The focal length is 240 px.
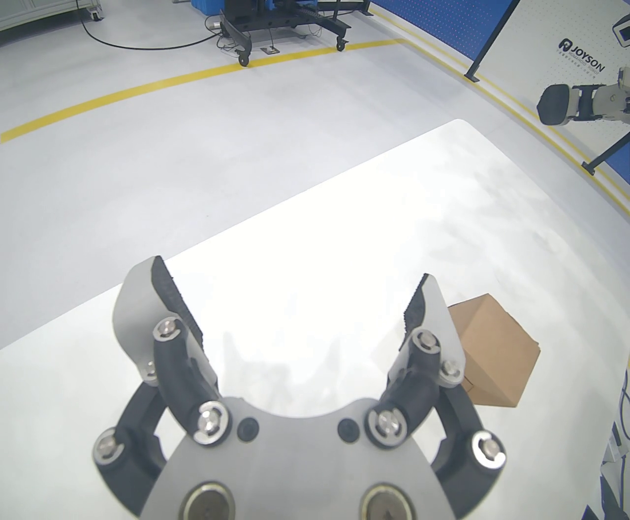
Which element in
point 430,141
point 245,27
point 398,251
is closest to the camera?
point 398,251

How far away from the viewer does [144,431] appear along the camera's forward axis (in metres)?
0.07

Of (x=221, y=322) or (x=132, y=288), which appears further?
(x=221, y=322)

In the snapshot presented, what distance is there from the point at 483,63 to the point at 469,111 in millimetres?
728

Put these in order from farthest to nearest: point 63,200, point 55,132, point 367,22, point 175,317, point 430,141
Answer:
point 367,22, point 55,132, point 63,200, point 430,141, point 175,317

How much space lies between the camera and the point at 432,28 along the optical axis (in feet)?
7.38

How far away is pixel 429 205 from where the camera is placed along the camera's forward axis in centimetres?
41.1

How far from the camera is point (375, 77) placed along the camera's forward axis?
1.89 metres

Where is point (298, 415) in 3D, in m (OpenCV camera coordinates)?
(-0.003, 0.153, 0.234)

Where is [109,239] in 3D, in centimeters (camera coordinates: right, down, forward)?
(-76.0, -9.7, 90.5)

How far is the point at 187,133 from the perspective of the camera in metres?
1.23

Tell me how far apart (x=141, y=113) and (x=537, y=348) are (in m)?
1.78

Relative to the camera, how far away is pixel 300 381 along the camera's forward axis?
248 mm

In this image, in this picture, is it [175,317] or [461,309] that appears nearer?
[175,317]

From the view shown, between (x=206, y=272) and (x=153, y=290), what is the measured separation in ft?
0.67

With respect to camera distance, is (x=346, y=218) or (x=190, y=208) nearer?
(x=346, y=218)

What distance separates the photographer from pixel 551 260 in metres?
0.42

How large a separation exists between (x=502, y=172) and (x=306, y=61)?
194.6cm

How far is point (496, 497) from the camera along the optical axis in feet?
0.77

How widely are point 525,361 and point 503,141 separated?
2436 millimetres

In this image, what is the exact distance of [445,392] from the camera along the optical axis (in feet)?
0.25

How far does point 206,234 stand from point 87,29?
226.5 cm

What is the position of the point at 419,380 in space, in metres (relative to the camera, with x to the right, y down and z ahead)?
(0.036, 0.035, 0.069)
